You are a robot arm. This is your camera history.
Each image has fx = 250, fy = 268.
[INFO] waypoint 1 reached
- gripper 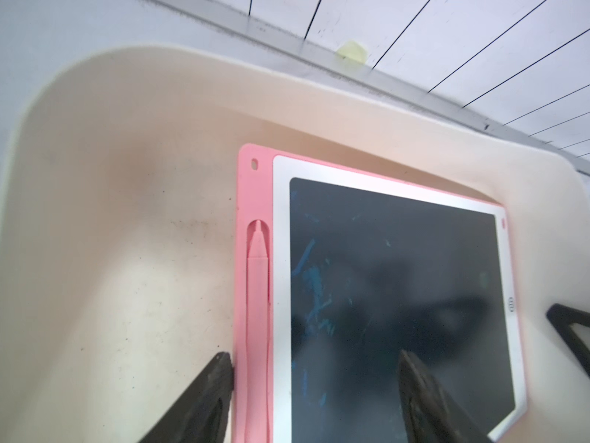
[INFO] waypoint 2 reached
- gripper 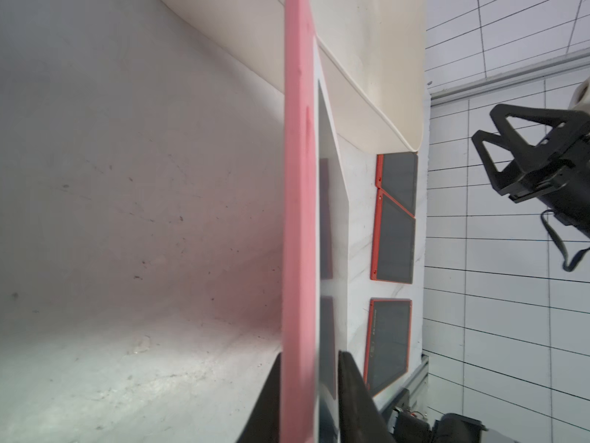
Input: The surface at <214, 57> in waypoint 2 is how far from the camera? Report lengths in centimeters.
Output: The surface at <214, 57> in waypoint 2 sits about 18.8 centimetres away.
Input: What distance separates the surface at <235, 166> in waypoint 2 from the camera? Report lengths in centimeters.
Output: 20.4 centimetres from the camera.
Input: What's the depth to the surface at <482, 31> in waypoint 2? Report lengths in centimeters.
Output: About 52.2 centimetres.
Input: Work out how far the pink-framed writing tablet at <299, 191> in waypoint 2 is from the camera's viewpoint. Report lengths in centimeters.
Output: Approximately 6.1 centimetres.
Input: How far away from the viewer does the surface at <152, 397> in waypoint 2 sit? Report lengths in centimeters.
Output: Looks like 15.9 centimetres.
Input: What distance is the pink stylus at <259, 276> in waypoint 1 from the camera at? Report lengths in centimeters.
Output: It's about 10.7 centimetres away.
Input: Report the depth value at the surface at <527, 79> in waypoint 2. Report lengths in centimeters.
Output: I'd say 61.1 centimetres.
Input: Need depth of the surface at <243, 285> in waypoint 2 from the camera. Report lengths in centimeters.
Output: That's 21.2 centimetres.
